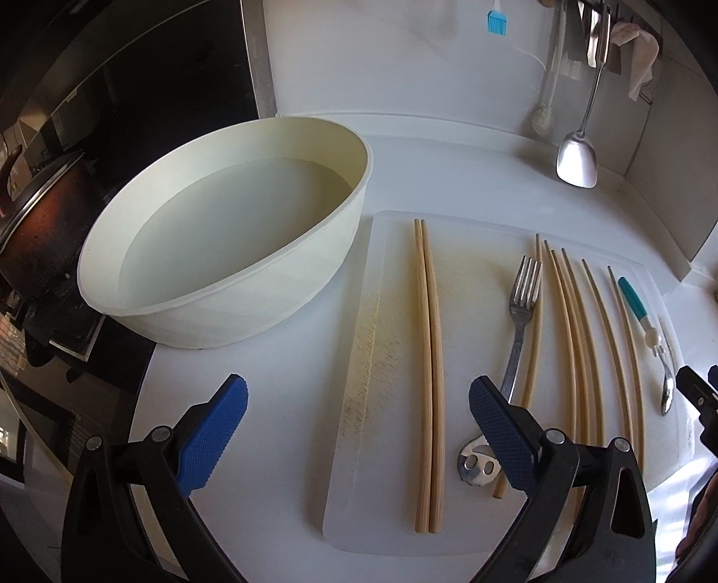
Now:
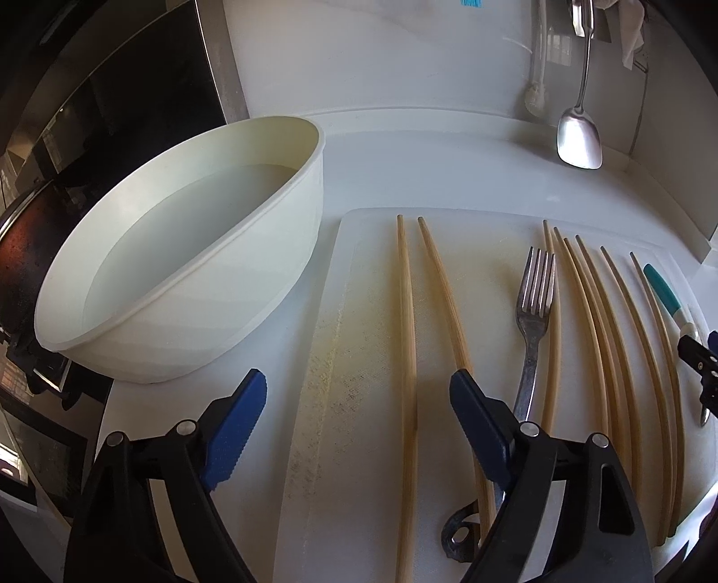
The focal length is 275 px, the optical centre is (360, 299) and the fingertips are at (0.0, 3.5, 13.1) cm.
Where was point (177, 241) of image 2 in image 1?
[223, 223]
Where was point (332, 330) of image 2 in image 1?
[373, 307]
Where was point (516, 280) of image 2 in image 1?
[510, 279]
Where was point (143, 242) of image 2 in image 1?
[183, 220]
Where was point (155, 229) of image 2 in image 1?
[195, 209]
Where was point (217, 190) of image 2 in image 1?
[256, 179]
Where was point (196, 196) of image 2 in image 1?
[235, 182]
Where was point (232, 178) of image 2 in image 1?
[270, 169]
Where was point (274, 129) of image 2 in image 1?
[314, 130]
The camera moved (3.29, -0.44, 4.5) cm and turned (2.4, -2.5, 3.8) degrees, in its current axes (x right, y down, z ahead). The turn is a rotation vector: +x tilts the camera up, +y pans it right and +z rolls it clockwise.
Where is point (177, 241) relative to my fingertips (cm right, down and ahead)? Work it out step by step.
Match in image 1: (223, 223)
Lens distortion: too large to triangulate
Estimated depth ≈ 19.9 cm
Right of the camera ≈ -16.0 cm
Down from the camera ≈ -5.1 cm
From the fingertips = (right, down, depth) − fingertips = (-16.0, -5.1, 19.9) − (0.0, 3.5, 13.1) = (-16.0, -8.6, 6.8) cm
Between the fingers? no
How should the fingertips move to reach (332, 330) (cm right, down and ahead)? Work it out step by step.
Match in image 1: (373, 307)
Lens distortion: small
Without the rotation = (373, 307) rotated by (-2.4, 2.5, -3.8) degrees = (386, 317)
Parallax in x = 386 − 332 = 54 px
Pixels from centre = 386 − 360 = 26 px
Depth = (focal length × move right − pixels from centre × move ahead) ÷ parallax = (275 × 3.29 − 26 × 4.5) ÷ 54 = (904.75 − 117) ÷ 54 = 787.75 ÷ 54 = 14.6 cm
Right of the camera = (x − centre x) × depth ÷ focal length = (332 − 360) × 14.6 ÷ 275 = -1.5 cm
Down from the camera = (y − centre y) × depth ÷ focal length = (330 − 299) × 14.6 ÷ 275 = 1.6 cm
From the fingertips = (right, down, depth) − fingertips = (-1.5, 1.6, 14.6) − (0.0, 3.5, 13.1) = (-1.5, -1.9, 1.5) cm
Between the fingers? no
